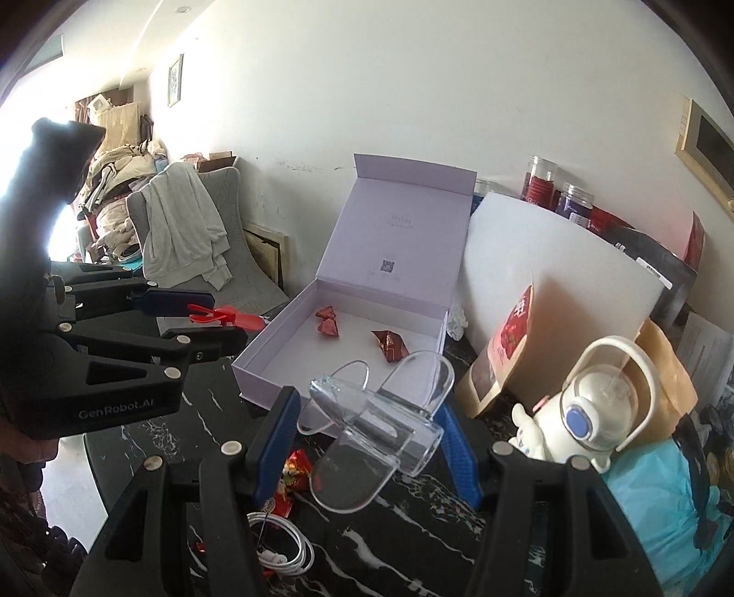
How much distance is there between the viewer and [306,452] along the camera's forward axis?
0.28 metres

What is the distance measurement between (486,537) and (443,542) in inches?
9.41

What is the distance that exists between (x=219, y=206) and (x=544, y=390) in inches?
43.44

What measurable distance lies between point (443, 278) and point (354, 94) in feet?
1.88

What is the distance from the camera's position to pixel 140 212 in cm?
65.7

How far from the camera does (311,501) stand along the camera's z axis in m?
0.24

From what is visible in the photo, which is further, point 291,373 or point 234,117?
point 234,117

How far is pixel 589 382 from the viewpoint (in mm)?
179

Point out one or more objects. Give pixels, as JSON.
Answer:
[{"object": "clear fan", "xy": [371, 413]}]

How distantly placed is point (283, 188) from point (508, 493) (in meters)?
1.04

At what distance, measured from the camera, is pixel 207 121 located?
1.04 m

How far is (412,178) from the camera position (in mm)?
468

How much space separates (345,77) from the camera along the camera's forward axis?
565mm

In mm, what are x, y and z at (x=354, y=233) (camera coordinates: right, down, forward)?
(-16, -145, 473)

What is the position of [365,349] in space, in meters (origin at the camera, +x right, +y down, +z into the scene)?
(0.002, 0.047, 0.418)

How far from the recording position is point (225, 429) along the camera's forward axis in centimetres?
29.2

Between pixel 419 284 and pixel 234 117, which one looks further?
pixel 234 117

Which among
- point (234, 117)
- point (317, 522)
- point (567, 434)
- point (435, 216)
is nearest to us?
point (567, 434)
